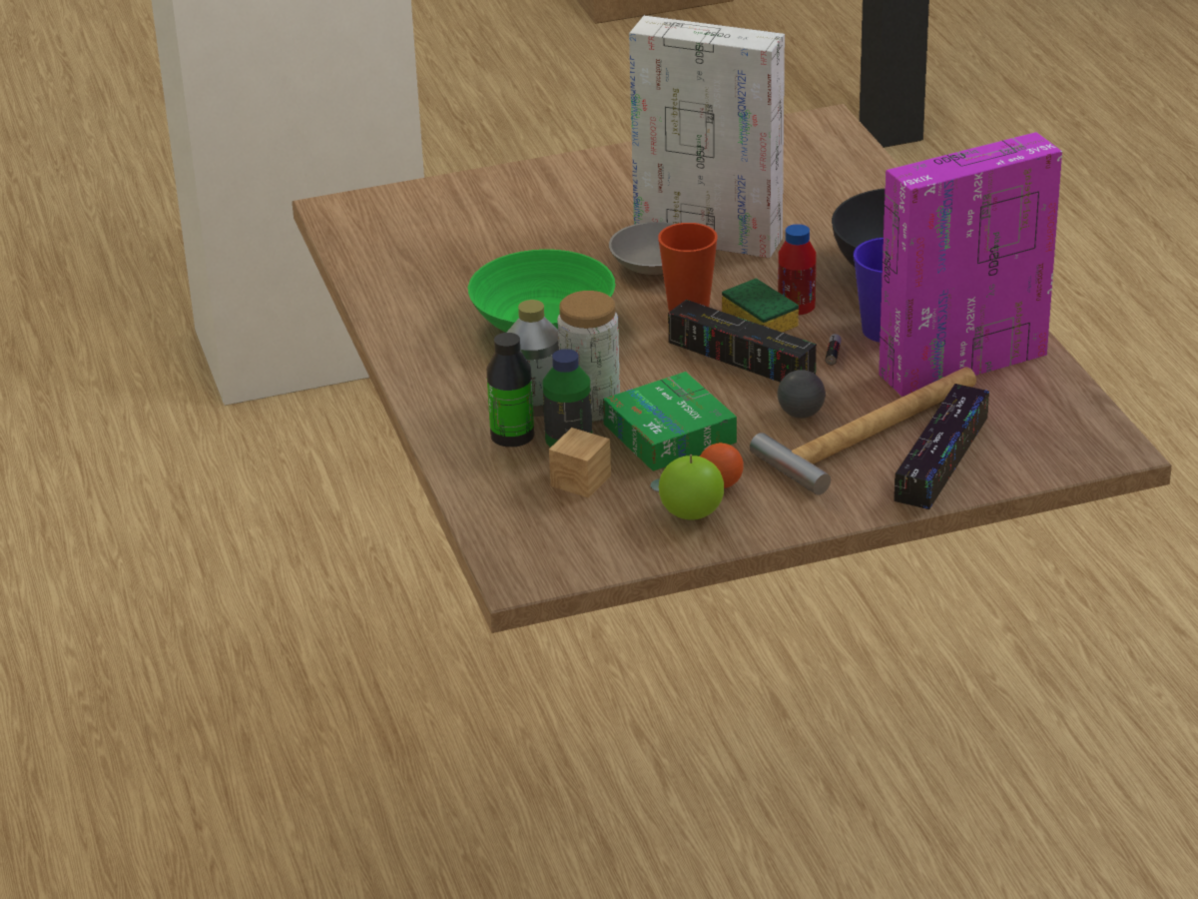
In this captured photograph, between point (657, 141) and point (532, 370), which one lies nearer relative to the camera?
point (532, 370)

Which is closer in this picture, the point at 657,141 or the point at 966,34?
the point at 657,141

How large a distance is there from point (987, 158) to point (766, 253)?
45.2cm

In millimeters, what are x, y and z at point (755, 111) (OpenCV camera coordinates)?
(196, -425, 3351)

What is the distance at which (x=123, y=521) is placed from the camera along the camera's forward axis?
4521 millimetres

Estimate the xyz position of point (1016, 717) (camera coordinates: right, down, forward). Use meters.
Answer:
(0.631, 0.405, 4.025)

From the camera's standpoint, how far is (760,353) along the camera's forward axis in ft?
10.523

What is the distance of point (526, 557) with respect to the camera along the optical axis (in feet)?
9.610

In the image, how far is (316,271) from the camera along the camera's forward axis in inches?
185.96

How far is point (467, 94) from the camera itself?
5.837 meters

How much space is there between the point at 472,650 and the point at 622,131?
179.0 cm

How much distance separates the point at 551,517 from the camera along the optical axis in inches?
117.75

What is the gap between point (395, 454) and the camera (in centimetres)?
466.6

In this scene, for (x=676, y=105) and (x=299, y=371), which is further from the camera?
(x=299, y=371)

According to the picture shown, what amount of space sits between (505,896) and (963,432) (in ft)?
3.584

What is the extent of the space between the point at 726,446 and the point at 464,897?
1.018 m

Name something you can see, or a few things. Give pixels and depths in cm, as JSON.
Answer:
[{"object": "sponge", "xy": [761, 306], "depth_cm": 330.0}, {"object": "bottle", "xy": [798, 268], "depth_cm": 330.3}]

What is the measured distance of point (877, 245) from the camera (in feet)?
10.762
